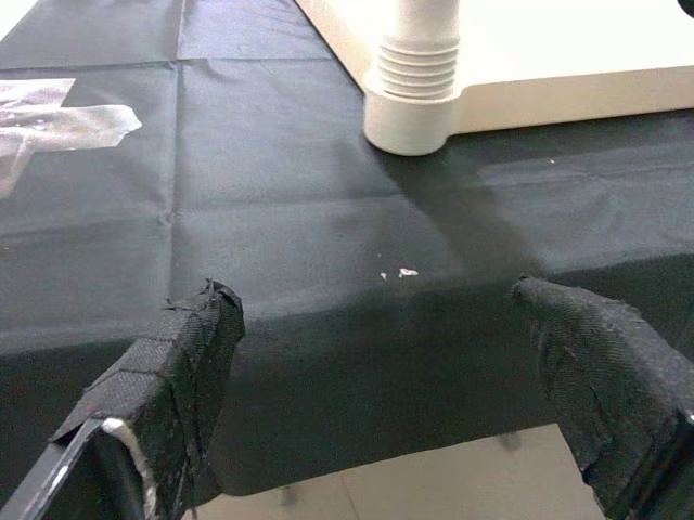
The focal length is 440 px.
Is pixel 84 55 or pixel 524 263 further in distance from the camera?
pixel 84 55

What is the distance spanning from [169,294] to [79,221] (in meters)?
0.075

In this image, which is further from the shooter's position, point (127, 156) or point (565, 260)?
point (127, 156)

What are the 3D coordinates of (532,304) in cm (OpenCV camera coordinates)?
(4.0, 1.0, 9.5)

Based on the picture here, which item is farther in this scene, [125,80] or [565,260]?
[125,80]

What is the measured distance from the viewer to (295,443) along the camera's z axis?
0.228 meters

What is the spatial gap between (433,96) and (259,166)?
0.361 feet

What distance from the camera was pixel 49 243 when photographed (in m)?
0.206

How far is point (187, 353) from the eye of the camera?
0.073 m

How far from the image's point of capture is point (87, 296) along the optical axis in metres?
0.183

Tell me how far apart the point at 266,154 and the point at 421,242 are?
116 millimetres

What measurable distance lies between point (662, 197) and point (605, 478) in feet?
0.771

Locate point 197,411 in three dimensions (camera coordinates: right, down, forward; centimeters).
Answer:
(-2.6, 2.7, 7.6)

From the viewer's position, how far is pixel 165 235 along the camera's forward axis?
0.212 metres

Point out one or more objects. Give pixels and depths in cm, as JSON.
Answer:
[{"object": "leg", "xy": [412, 92], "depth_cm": 25.0}]

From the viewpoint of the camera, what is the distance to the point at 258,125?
11.56 inches

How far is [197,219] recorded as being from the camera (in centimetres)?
22.2

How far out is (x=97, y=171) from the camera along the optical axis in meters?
0.250
